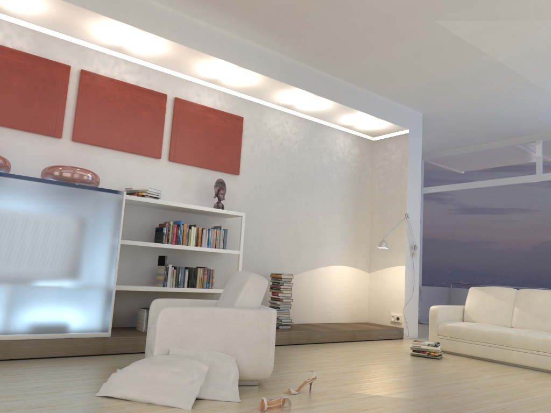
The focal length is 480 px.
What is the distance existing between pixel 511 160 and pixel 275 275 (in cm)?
651

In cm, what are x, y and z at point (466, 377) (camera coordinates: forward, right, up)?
(447, 179, -160)

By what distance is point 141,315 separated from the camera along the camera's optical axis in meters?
5.09

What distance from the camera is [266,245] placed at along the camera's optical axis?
21.5 feet

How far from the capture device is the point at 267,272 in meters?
6.53

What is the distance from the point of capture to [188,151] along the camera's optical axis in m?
5.87

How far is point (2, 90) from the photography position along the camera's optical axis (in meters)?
4.67

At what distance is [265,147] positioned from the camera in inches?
262

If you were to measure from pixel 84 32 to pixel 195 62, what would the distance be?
47.9 inches

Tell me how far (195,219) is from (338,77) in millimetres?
2780

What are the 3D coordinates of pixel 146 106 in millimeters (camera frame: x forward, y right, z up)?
(5572, -1511, 1172)

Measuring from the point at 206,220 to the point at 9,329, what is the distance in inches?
101

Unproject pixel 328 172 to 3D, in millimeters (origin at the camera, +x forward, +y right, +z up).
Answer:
(7381, 820, 529)

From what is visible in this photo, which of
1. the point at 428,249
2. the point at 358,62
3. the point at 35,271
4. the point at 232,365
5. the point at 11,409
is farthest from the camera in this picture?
the point at 428,249

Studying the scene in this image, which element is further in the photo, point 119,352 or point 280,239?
point 280,239

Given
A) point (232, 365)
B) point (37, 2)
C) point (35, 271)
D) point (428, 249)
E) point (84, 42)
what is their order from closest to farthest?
1. point (232, 365)
2. point (35, 271)
3. point (37, 2)
4. point (84, 42)
5. point (428, 249)

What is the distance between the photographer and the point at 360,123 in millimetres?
7429

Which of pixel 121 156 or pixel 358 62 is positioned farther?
pixel 358 62

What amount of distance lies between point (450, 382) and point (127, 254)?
355 cm

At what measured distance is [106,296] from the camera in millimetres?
4505

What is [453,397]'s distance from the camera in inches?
144

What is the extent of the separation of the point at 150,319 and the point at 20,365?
41.2 inches

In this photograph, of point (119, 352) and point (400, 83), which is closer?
point (119, 352)
